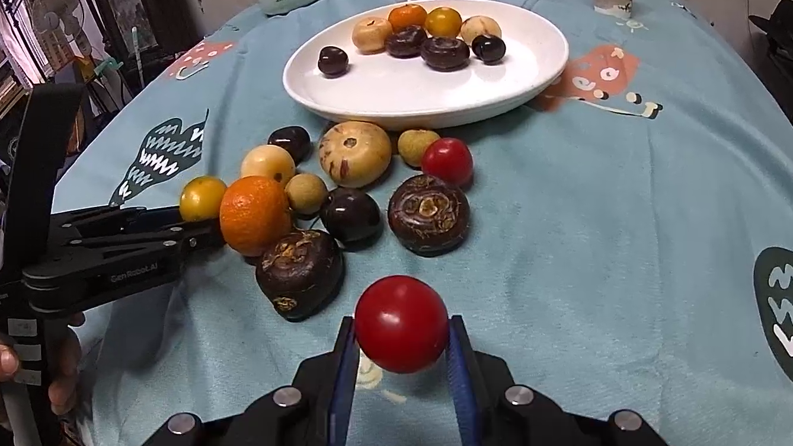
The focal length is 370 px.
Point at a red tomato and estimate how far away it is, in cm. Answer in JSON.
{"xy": [400, 324], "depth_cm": 10.6}
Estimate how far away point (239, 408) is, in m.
0.150
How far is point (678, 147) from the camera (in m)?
0.199
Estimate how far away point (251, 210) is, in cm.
18.3
